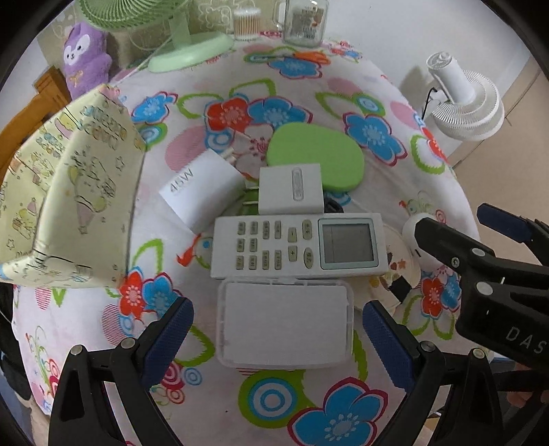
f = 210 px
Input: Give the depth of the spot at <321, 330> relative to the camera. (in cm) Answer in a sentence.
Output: The camera sees the spot at <321, 330> at a depth of 11.5 centimeters.
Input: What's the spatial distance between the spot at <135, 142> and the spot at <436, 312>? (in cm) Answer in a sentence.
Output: As the crow flies, the spot at <135, 142> to the spot at <436, 312> is 33.4 centimeters.
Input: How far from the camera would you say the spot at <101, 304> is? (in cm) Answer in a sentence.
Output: In camera coordinates, the spot at <101, 304> has a depth of 13.6 centimeters.
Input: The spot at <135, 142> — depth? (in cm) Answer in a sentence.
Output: The spot at <135, 142> sits 15.8 centimeters from the camera.
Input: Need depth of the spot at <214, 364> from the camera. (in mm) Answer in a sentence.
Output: Relative to the camera, the spot at <214, 364> sits at a depth of 131 millimeters.
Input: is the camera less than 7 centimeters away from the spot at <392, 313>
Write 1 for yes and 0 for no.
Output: 0
